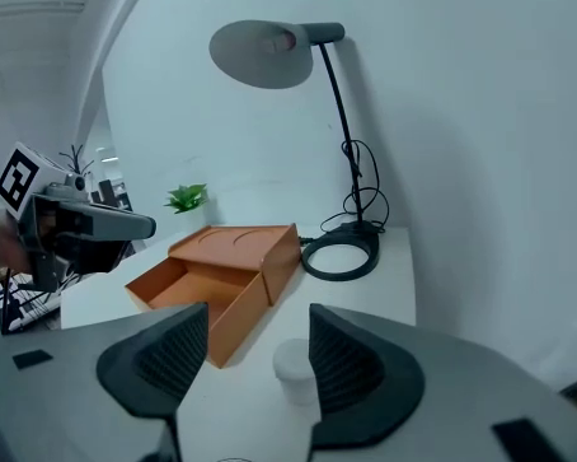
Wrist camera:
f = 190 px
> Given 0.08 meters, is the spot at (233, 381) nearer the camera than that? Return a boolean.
False
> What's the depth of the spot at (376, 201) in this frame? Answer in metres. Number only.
0.446
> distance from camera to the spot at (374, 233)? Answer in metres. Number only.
0.406
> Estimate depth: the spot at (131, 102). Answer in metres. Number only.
0.750
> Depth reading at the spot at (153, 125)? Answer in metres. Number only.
0.730
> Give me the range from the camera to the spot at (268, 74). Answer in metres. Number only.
0.256
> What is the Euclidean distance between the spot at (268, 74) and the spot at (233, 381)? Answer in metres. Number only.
0.435
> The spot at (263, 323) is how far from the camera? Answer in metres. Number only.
0.259
